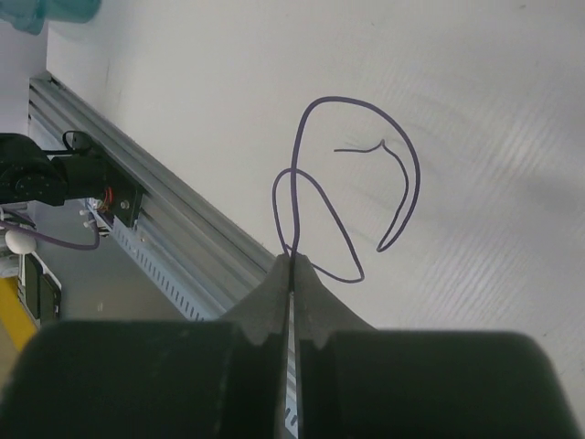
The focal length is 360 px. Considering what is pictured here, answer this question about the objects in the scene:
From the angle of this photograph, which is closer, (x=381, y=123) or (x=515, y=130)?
(x=515, y=130)

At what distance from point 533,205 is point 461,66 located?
0.105 metres

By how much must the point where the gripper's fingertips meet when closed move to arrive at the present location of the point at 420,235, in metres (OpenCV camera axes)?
(0.100, -0.009, 0.126)

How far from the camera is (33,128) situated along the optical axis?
702 millimetres

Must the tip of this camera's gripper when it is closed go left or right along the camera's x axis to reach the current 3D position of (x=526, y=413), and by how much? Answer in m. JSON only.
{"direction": "right", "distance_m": 0.021}

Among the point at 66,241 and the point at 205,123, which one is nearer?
the point at 205,123

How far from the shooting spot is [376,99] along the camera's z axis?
0.280m

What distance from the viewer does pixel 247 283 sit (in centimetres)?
39.7

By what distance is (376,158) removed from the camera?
288mm

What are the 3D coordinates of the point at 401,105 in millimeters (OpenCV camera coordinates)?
(82, -90, 270)

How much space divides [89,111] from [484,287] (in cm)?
59.9

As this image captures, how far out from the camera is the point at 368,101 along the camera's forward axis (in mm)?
284

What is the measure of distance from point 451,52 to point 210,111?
0.818 feet

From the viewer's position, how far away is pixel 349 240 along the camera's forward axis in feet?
1.027

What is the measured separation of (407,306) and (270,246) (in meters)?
0.148

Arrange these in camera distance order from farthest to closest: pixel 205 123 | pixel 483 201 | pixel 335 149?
pixel 205 123 → pixel 335 149 → pixel 483 201

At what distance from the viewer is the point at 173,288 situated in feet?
1.589

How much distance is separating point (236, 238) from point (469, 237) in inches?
9.40

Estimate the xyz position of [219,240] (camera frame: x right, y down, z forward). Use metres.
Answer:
(-0.086, 0.019, 0.415)

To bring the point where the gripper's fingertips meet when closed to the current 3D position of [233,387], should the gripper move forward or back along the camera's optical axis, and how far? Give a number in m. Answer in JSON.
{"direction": "back", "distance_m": 0.113}

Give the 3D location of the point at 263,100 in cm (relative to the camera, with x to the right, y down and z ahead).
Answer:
(-2.9, -12.1, 34.7)

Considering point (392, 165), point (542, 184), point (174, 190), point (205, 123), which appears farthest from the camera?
point (174, 190)

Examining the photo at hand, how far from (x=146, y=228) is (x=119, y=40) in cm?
25.8

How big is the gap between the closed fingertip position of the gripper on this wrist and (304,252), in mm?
195

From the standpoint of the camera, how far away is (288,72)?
1.069 feet

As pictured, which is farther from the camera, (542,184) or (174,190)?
(174,190)

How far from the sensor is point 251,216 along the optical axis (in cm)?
37.9
